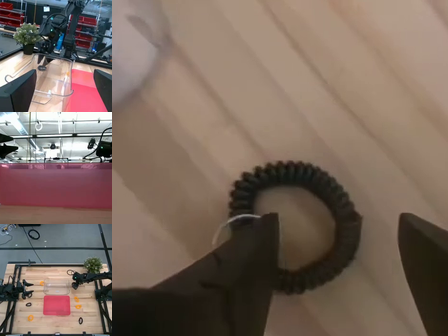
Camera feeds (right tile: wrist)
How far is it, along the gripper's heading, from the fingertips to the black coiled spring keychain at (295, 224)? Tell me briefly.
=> Roughly 2.2 cm ahead of the tips.
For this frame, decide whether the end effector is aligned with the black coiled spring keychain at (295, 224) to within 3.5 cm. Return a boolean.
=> true
